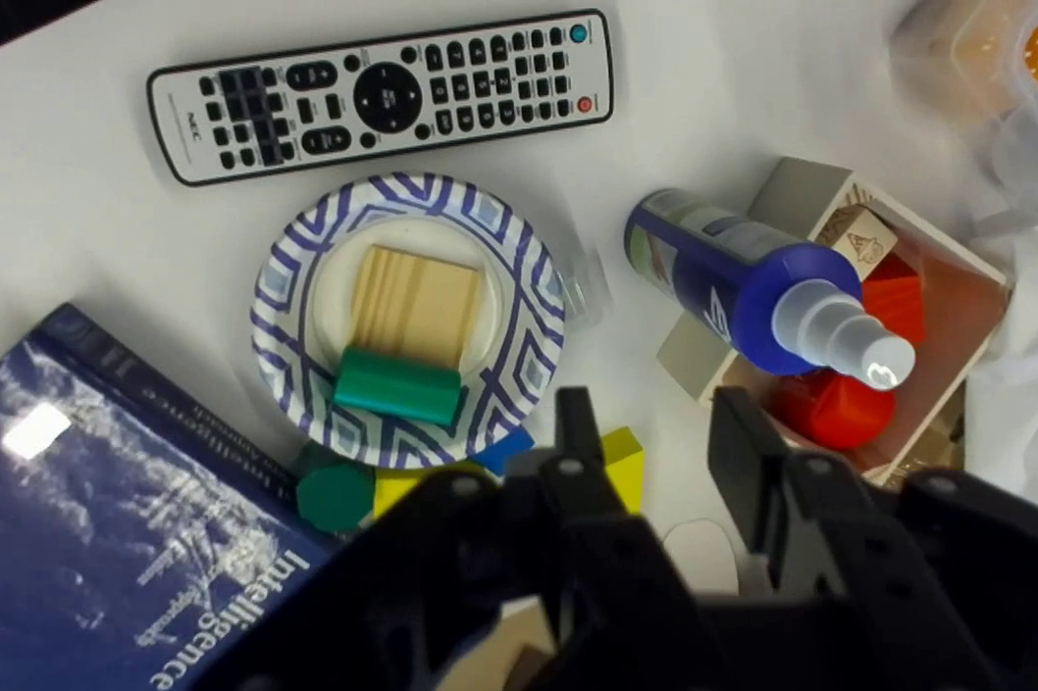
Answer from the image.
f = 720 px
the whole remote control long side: 20.6 cm
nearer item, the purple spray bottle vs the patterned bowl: the purple spray bottle
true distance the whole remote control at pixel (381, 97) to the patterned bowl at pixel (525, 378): 15.3 cm
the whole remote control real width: 4.8 cm
